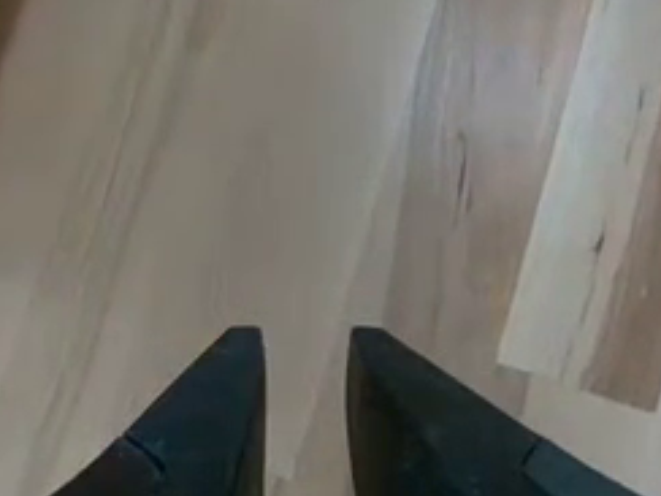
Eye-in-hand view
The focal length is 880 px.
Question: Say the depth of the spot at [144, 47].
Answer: 0.26 m

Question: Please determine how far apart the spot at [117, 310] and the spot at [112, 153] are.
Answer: 0.05 m

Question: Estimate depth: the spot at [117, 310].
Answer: 0.25 m

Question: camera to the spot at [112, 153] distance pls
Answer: 0.26 m

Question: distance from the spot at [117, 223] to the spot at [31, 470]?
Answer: 0.07 m

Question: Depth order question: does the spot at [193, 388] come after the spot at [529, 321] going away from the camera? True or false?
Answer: False

